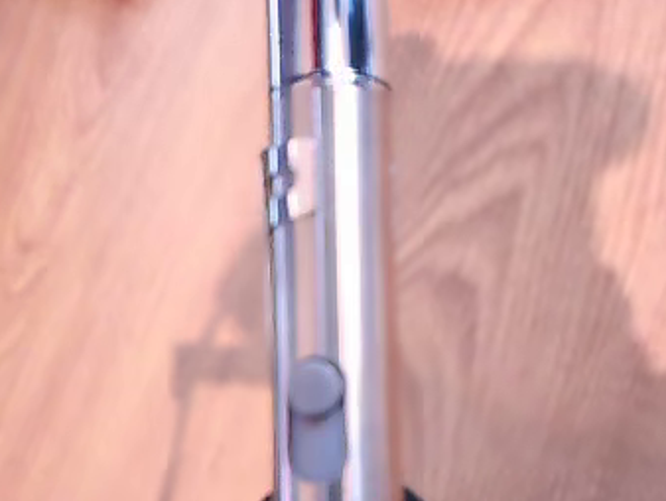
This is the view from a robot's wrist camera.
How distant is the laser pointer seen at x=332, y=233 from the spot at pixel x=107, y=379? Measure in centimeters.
Roughly 23.9 cm.
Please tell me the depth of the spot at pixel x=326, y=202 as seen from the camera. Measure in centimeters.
Roughly 10.6 cm.
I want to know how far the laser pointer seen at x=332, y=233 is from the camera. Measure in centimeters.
Roughly 10.6 cm.
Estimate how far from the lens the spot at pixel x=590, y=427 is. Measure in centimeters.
Roughly 25.8 cm.
